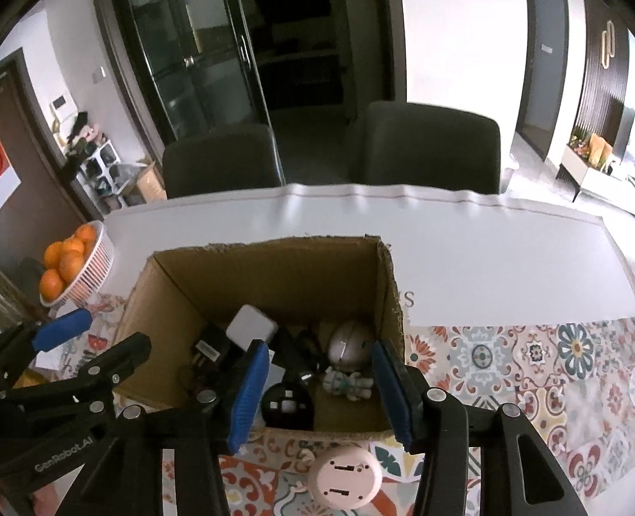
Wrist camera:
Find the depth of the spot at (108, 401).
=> ~0.074 m
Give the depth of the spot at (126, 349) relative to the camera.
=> ~0.108 m
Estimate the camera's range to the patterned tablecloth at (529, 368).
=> ~0.235 m
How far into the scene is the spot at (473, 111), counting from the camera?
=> ~0.981 m
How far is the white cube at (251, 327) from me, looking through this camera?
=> ~0.266 m
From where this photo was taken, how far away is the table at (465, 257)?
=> ~0.365 m
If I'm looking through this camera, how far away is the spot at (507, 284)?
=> ~0.320 m
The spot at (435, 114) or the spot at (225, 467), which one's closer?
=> The spot at (225, 467)
